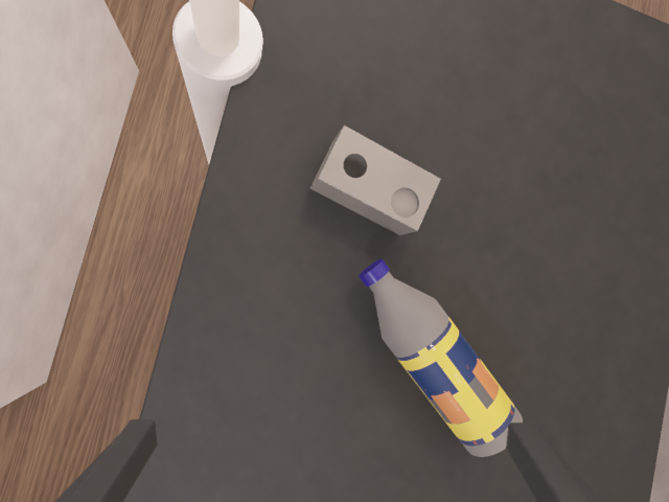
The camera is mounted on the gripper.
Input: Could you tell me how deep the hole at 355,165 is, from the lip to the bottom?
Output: 0.03 meters.
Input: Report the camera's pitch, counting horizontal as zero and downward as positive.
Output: 78 deg.
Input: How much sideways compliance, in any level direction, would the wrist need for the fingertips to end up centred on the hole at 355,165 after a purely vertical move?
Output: 0.17 meters.
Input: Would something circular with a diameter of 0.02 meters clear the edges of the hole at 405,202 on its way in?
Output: Yep.
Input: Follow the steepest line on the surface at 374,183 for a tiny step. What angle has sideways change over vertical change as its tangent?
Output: 90 deg.
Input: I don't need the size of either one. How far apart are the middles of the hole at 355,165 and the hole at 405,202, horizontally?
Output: 0.06 meters.
